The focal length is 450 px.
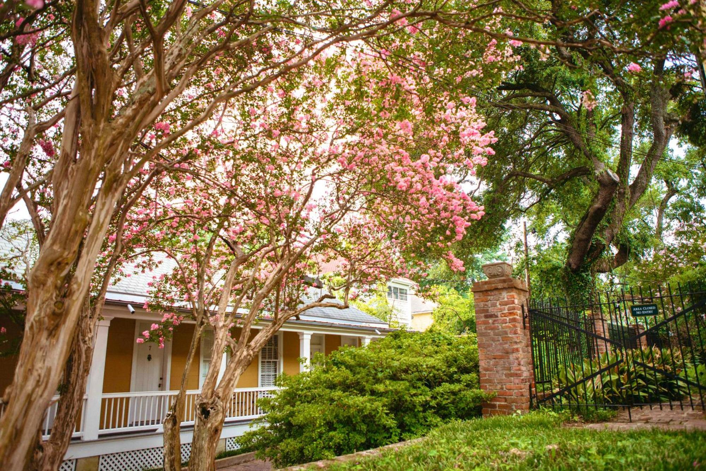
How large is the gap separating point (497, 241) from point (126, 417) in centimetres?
1186

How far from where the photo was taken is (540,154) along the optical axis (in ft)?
49.6

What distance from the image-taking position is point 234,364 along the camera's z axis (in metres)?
6.89

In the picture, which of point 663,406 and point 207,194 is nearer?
point 663,406

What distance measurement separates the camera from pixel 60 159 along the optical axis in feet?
12.5

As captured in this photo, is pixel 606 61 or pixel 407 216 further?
pixel 407 216

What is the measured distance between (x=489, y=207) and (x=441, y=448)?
11002 mm

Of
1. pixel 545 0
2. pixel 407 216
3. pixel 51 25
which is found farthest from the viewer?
pixel 407 216

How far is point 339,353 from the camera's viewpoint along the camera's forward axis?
8445mm

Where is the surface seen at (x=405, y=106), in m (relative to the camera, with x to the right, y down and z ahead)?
(0.74, -1.82, 6.38)

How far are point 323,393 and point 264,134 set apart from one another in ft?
13.9

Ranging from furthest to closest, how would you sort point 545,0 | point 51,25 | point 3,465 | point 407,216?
point 407,216 → point 545,0 → point 51,25 → point 3,465

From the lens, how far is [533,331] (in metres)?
7.05

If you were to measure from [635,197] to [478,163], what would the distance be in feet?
19.1

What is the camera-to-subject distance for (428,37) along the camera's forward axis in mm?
5461

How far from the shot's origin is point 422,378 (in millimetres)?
7648

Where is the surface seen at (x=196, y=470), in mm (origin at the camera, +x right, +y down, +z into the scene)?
(-2126, 3182, 6156)

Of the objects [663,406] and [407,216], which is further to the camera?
[407,216]

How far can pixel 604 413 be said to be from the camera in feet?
20.0

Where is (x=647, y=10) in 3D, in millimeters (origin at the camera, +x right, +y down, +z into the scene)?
(2153, -1642, 3311)

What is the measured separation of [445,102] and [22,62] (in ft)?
18.7

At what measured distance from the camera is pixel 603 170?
11.9 m

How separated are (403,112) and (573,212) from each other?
1180 cm
